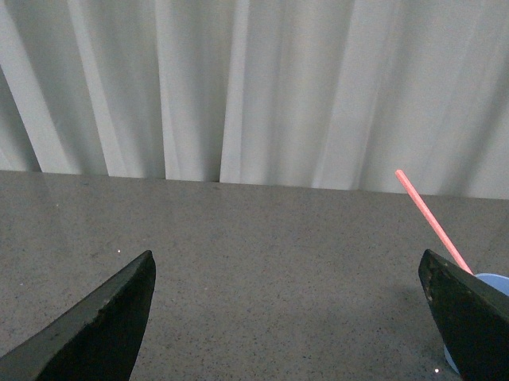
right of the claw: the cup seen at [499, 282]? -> Yep.
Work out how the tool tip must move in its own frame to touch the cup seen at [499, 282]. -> Right 26.2 centimeters, down 18.8 centimeters and forward 17.5 centimeters.
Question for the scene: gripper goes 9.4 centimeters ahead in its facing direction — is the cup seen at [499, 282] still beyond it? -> Yep.
